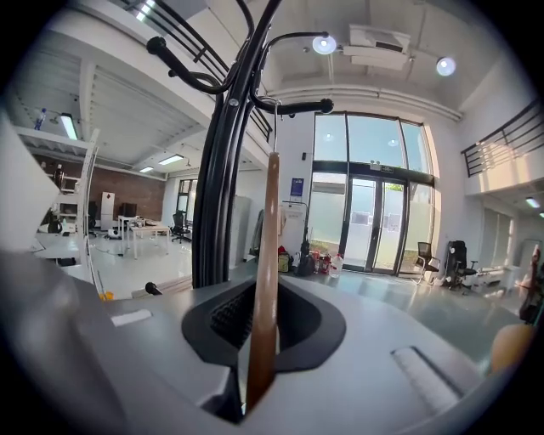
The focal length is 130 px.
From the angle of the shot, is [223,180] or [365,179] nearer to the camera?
[223,180]

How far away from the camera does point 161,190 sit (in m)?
4.635

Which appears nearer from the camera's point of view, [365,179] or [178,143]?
[178,143]

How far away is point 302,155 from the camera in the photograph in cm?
312.9

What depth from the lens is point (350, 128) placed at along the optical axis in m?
2.887

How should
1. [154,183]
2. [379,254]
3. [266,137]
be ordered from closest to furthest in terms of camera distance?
[379,254], [266,137], [154,183]

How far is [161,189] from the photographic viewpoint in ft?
15.196

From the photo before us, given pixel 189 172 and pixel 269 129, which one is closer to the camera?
pixel 269 129

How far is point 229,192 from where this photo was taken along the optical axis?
0.551ft

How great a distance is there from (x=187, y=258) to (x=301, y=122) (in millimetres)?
4864

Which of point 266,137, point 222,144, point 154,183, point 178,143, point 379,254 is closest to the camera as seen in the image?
point 222,144

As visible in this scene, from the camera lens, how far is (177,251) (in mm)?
3212

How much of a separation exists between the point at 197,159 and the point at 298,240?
12.145 ft

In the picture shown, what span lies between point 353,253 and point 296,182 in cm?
231.6

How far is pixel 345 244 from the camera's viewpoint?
2886 millimetres

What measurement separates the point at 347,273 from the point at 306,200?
2074 millimetres

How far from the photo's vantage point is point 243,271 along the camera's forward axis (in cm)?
257.4

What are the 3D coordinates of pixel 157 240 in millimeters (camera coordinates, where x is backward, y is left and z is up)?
(-3720, 4132, -977)

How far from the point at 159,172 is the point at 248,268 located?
5652 mm

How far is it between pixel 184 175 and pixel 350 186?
596.0 cm

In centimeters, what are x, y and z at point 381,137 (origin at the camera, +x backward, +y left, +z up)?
(-257.3, -299.9, 208.2)

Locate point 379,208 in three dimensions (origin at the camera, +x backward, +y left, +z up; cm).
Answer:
(-266.7, -270.0, 11.5)

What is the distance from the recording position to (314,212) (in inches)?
124.60
